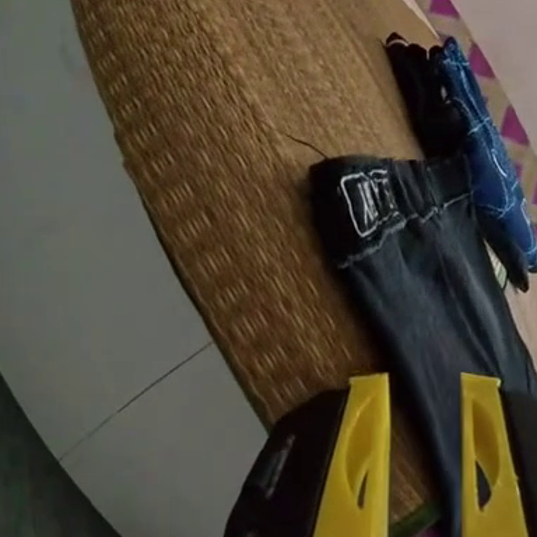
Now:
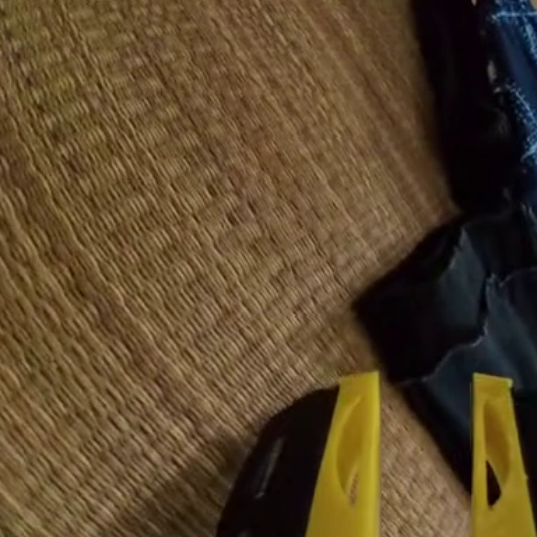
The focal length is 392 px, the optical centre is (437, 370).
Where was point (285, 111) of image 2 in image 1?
[346, 81]
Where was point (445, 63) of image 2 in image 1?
[414, 90]
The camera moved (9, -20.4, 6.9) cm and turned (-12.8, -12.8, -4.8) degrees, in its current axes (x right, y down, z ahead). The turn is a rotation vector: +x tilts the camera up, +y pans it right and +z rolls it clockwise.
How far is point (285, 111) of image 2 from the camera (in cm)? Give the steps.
Match in image 1: (346, 81)
Lens distortion: too large to triangulate
Estimated depth ~ 18.9 cm
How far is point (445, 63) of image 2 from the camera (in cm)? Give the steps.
Match in image 1: (414, 90)
Lens distortion: too large to triangulate
Estimated depth ~ 29.0 cm
